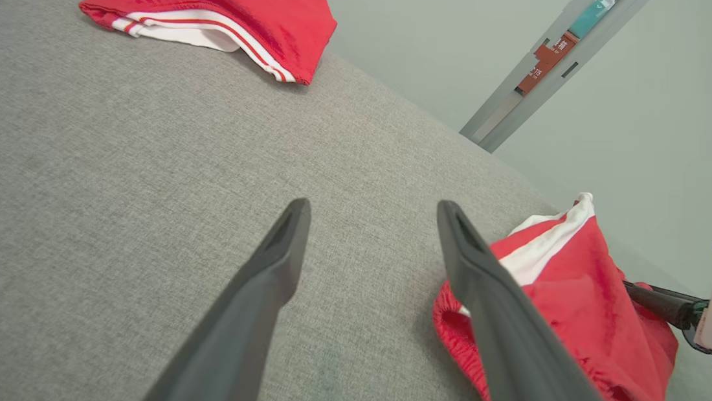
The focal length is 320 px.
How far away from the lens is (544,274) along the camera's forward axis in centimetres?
24.9

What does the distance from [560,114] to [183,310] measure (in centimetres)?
75.4

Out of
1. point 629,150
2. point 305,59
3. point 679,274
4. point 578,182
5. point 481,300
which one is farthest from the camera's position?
point 679,274

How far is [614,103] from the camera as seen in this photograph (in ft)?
1.993

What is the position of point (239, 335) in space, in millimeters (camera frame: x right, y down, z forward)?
(-23, 26, 63)

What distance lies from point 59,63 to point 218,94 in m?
0.096

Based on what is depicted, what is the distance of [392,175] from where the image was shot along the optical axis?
26.9 cm

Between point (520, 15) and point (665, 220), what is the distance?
0.648 meters

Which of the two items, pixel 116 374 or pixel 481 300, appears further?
pixel 116 374

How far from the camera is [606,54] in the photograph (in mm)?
559

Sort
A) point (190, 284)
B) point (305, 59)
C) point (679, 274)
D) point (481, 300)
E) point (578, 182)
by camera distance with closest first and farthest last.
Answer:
1. point (481, 300)
2. point (190, 284)
3. point (305, 59)
4. point (578, 182)
5. point (679, 274)

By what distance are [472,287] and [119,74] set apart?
25.3 centimetres

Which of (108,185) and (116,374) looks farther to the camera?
(108,185)

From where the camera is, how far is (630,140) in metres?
0.645

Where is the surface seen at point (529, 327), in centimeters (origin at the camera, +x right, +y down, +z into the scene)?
(3.6, 2.7, 6.5)

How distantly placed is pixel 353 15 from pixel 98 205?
0.611 m

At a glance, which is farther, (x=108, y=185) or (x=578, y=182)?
(x=578, y=182)

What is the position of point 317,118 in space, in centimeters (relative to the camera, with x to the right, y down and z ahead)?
(-3.3, -7.1, 27.2)

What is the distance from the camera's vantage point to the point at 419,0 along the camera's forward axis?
22.84 inches

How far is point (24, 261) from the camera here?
13.3 centimetres

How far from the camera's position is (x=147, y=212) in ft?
0.541

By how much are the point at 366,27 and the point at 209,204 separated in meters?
0.583

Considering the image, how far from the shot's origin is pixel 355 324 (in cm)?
17.7
